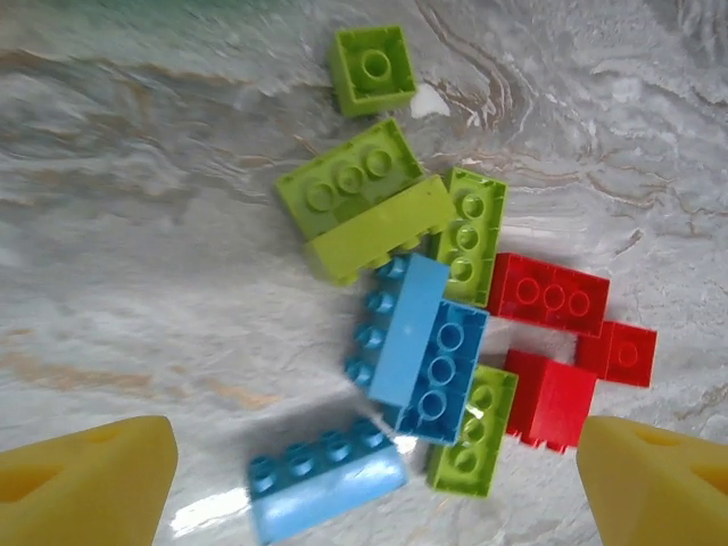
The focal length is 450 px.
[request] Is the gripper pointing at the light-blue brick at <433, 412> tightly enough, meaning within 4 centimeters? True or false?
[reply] false
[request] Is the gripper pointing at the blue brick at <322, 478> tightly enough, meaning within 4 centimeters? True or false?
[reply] false
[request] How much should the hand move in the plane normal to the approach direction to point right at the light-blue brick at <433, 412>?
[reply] right 3 centimeters, then down 7 centimeters
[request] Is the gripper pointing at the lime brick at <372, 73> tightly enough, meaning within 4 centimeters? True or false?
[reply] false
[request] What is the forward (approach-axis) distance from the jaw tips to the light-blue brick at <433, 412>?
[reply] 9 centimeters
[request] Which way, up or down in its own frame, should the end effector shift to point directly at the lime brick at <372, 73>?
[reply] up
